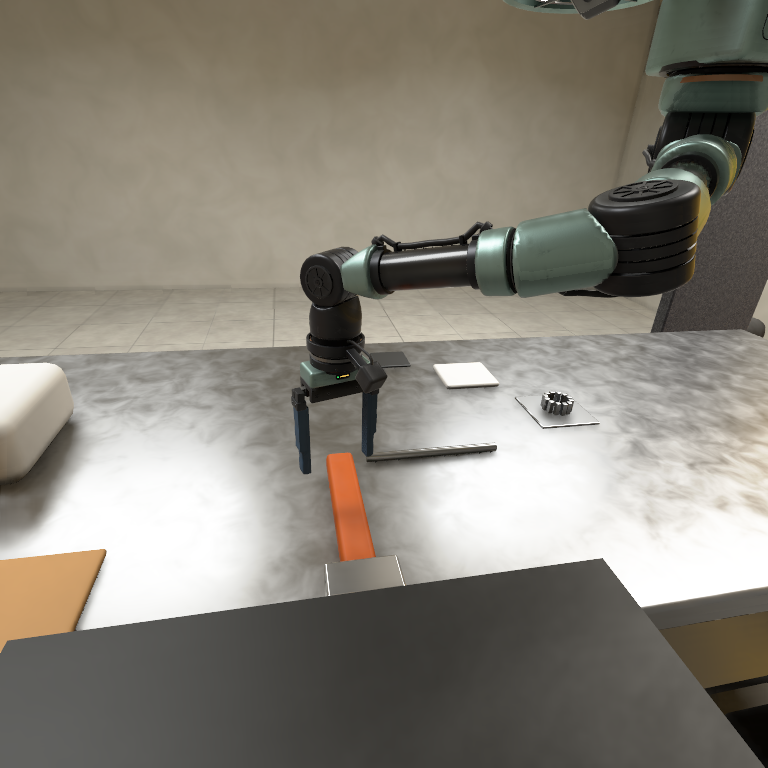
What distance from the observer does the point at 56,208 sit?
4229 mm

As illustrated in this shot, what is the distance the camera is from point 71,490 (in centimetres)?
72.9

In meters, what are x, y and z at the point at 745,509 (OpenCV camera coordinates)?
(0.575, 0.200, 0.750)

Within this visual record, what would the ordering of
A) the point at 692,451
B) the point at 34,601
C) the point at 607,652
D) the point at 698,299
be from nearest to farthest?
1. the point at 607,652
2. the point at 34,601
3. the point at 692,451
4. the point at 698,299

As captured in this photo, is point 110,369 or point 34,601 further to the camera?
point 110,369

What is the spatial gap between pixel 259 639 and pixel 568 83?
5.562 metres

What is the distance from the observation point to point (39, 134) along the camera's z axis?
3967mm

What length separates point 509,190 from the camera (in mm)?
4939

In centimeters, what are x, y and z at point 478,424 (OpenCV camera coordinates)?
(19.1, 8.2, 95.0)

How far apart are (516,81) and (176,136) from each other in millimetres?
3188

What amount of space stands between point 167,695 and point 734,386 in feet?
4.326

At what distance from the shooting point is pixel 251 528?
67.2 centimetres

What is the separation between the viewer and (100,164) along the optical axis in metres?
4.144

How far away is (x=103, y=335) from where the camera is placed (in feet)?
11.751

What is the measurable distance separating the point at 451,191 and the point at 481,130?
614 mm

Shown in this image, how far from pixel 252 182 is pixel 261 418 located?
4.137 metres

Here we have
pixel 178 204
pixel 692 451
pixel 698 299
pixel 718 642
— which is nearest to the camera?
pixel 692 451

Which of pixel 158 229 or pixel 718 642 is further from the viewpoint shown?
pixel 158 229

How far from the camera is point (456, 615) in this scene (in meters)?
0.441

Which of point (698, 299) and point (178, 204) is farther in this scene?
point (178, 204)

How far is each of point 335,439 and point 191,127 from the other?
4.342m

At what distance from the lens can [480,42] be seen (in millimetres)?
4286

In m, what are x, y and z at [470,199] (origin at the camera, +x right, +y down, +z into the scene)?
(0.900, -1.920, 4.903)
